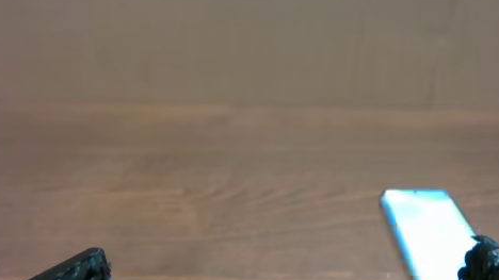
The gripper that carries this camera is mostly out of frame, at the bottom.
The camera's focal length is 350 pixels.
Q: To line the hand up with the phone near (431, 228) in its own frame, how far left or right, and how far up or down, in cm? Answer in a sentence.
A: Aligning the claw with the phone near (431, 228) in the gripper frame takes 15.5 cm right and 15.5 cm down.
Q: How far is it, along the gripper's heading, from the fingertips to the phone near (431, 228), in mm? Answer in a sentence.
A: The fingertips would draw level with the phone near (431, 228) after a forward move of 203 mm.
